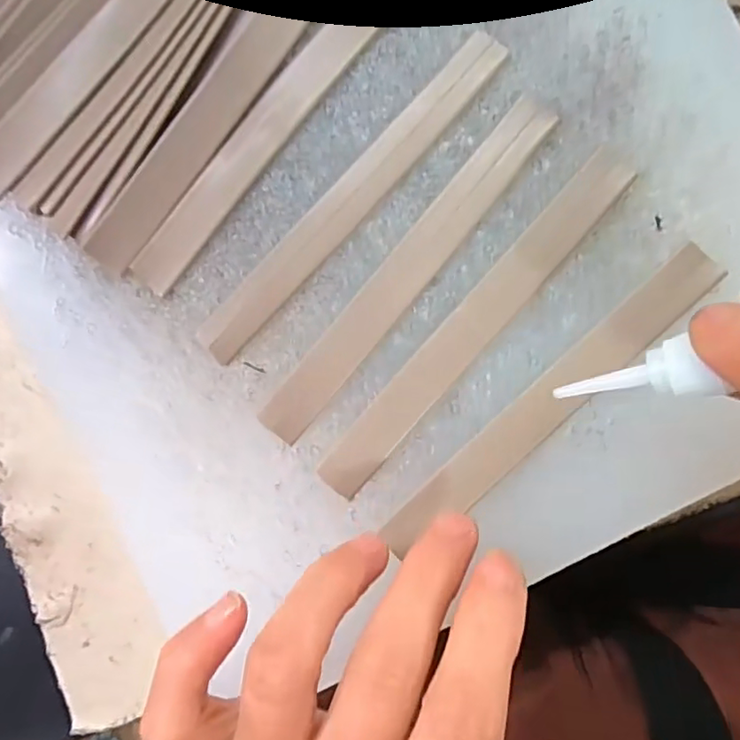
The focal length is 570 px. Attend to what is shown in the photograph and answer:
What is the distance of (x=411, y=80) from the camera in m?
0.189

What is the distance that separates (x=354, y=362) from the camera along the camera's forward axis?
187 millimetres

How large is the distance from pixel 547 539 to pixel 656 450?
4.4 centimetres

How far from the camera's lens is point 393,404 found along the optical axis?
0.606 feet

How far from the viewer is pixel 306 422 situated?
0.613 feet

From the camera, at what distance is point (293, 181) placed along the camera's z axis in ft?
0.625

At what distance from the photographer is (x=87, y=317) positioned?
0.634 ft

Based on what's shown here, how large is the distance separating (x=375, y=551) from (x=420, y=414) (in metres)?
0.047

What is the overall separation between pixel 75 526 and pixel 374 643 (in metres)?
0.134

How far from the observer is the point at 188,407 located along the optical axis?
0.191 metres

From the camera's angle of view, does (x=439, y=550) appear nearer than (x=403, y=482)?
Yes

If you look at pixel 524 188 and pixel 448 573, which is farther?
pixel 524 188

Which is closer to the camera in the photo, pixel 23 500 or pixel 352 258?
pixel 352 258

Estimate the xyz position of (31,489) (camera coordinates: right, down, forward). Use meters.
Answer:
(-0.126, 0.045, 0.214)

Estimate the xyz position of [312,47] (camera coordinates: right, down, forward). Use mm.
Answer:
(-19, -107, 189)

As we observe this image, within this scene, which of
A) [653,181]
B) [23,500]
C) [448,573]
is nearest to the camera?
[448,573]

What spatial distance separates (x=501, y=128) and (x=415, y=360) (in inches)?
3.15

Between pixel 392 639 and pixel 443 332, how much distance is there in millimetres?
92

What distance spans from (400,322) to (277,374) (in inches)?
1.73

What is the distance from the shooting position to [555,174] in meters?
0.184

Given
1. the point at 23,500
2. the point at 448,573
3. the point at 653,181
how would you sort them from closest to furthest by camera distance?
the point at 448,573
the point at 653,181
the point at 23,500

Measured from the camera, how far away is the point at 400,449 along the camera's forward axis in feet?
0.607

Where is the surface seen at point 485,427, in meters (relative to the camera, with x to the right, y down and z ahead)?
(0.037, 0.018, 0.184)
